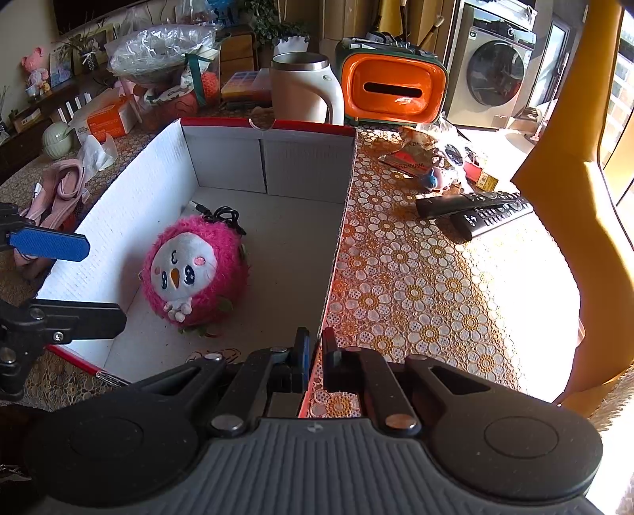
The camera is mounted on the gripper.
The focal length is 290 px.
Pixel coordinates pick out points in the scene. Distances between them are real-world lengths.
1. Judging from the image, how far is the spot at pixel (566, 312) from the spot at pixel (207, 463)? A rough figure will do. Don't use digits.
Forty-one centimetres.
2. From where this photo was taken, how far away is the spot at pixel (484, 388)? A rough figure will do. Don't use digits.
Seven centimetres.
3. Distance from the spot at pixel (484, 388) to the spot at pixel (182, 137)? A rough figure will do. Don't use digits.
Thirty-six centimetres.
